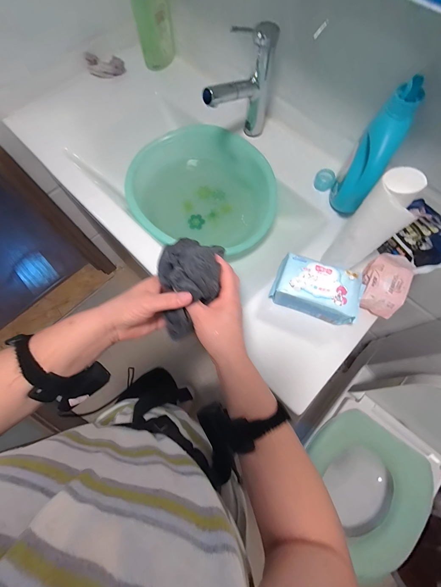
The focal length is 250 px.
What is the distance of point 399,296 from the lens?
43.8cm

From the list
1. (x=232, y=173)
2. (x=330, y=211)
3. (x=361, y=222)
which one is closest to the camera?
(x=361, y=222)

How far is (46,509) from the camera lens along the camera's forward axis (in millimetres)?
168

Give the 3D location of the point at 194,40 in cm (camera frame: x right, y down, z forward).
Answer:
(-7.2, -70.0, 69.0)

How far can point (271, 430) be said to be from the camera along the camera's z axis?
0.274 metres

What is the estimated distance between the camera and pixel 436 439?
2.596 ft

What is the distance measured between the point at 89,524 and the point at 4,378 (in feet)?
0.632

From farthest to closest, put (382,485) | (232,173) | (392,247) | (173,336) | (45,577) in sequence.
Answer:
(382,485) → (232,173) → (392,247) → (173,336) → (45,577)

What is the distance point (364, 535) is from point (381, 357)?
1.811 ft

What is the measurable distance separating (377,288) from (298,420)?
0.978 m

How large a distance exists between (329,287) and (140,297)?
1.004 feet

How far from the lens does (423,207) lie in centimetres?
48.7

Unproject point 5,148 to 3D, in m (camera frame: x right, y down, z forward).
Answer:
(-0.638, -0.433, 0.743)

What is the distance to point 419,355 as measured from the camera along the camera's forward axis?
0.658m

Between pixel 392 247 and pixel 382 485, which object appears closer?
pixel 392 247

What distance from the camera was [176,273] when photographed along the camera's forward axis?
1.001ft

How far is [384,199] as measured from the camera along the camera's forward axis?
0.355 metres

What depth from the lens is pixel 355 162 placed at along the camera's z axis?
1.536ft

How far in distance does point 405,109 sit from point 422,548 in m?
1.433

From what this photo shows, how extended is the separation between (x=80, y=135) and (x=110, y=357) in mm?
836

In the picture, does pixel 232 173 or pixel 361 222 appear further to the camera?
pixel 232 173

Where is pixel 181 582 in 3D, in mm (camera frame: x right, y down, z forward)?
(-23, 168, 145)

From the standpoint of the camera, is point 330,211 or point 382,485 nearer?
point 330,211
